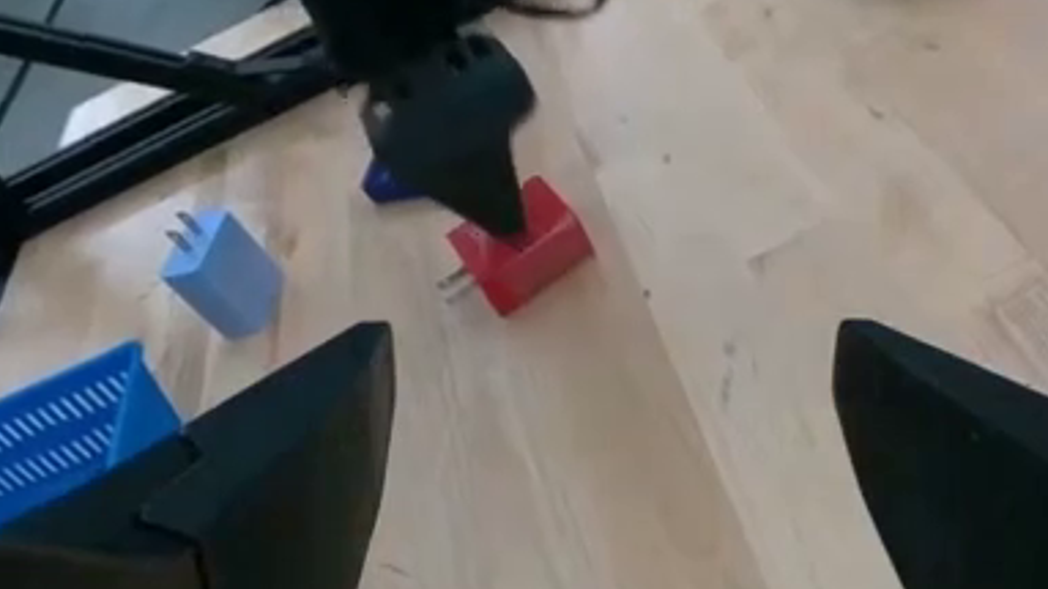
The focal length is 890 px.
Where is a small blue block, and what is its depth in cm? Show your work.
Location: (223, 269)
Edge pixels: (182, 231), (269, 318)
Size in the image = sqrt((269 - 182)**2 + (318 - 231)**2) = 123 px
Physical size ~ 6.7 cm
Distance from the camera = focal length * physical size / size in the image = 890 * 6.7 / 123 = 48.5 cm
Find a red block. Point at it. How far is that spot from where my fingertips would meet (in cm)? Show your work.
Where the fingertips would meet: pixel (612, 353), depth ~ 10.9 cm
Red block: pixel (513, 267), depth ~ 40.9 cm
Forward = object depth - fingertip depth = 40.9 - 10.9 = 30.0 cm
Right of the fingertips ~ -1.7 cm
Down from the fingertips ~ 1.1 cm
Distance = sqrt(forward**2 + right**2 + down**2) = sqrt(30.0**2 + (-1.7)**2 + 1.1**2) = 30.1 cm
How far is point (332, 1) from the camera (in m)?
0.311
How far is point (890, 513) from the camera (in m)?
0.092
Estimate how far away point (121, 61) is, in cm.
60.6
